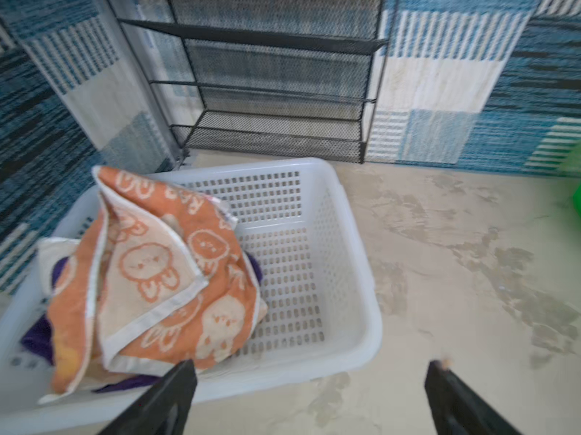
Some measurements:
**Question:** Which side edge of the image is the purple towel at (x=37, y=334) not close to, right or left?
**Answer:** right

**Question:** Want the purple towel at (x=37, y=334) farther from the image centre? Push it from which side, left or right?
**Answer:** right

